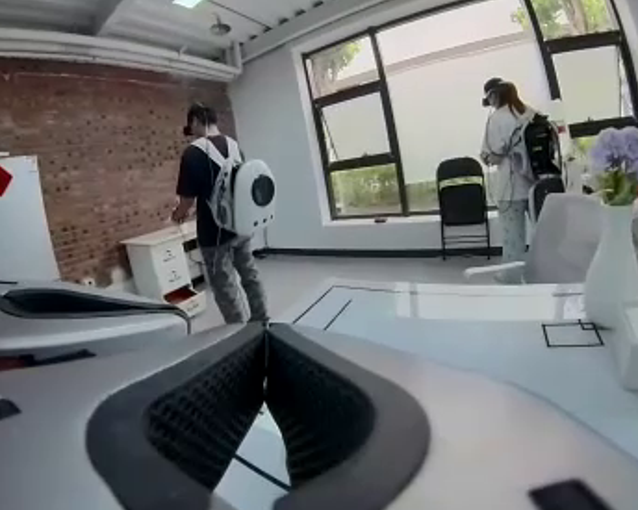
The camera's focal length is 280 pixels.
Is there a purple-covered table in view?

No.

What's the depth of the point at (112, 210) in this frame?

Approximately 217 centimeters.

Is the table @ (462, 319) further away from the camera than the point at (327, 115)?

No.

